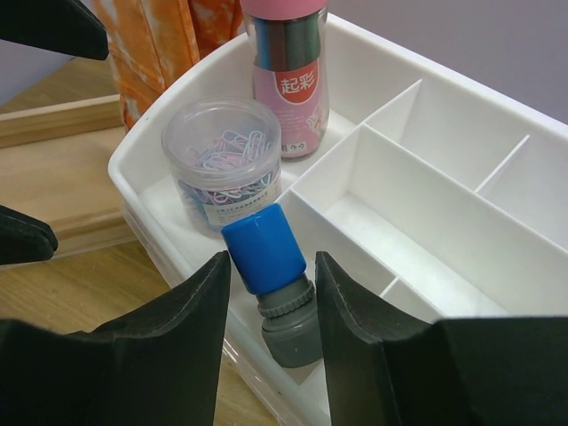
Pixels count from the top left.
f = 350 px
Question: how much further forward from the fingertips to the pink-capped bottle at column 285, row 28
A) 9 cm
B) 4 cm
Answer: A)

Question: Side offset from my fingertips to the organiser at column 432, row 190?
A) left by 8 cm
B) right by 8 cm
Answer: B)

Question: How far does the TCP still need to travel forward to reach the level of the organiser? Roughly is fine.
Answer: 4 cm

